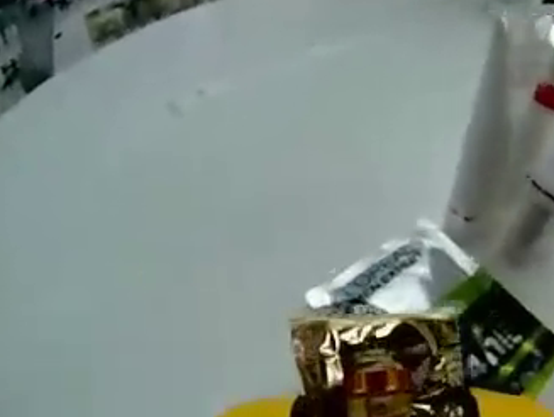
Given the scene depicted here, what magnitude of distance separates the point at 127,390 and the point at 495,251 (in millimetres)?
301

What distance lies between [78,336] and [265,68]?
0.42 m

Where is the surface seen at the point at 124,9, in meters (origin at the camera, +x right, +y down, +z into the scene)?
(-1.792, -2.126, 3.218)

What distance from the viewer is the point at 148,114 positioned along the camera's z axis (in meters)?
0.48

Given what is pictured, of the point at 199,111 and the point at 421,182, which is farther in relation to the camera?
the point at 199,111

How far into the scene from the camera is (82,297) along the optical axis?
28.9 centimetres

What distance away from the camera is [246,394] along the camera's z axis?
210 millimetres

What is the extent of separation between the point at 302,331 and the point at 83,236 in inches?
11.88

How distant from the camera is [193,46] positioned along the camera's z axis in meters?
0.64

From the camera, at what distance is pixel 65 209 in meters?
0.38

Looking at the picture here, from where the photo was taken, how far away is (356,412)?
109mm

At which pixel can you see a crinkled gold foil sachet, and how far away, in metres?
(380, 390), 0.109 metres

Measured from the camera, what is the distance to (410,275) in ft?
0.78

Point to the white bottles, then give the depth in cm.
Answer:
(539, 148), 18.4 cm

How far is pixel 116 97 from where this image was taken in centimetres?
55.5

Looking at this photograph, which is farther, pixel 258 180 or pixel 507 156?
pixel 258 180

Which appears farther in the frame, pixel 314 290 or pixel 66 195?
pixel 66 195

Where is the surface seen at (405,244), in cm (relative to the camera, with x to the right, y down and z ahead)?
(9.7, 2.7, 25.9)

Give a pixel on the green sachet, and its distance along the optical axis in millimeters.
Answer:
[512, 343], 187 millimeters

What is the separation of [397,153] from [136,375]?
0.991 feet
